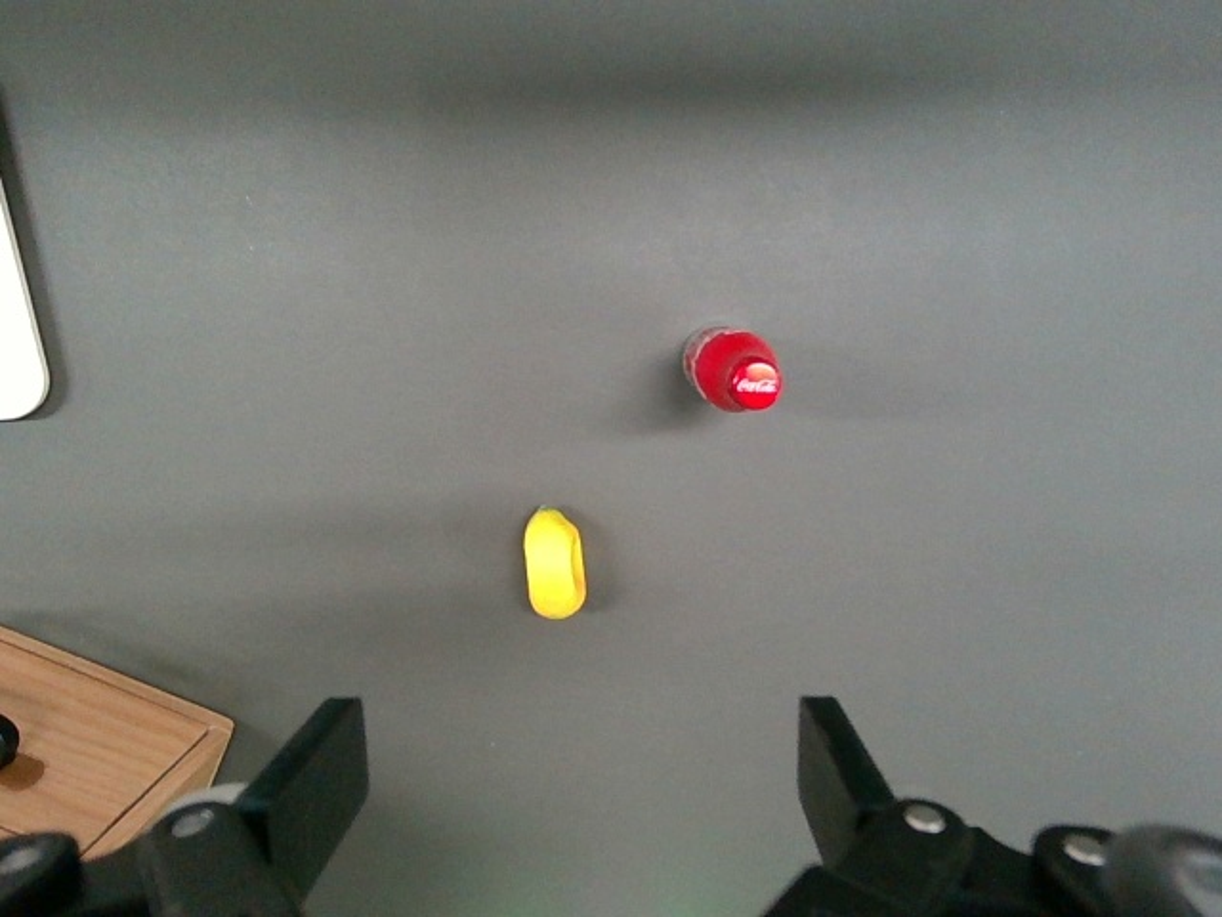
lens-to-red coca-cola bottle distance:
44.8cm.
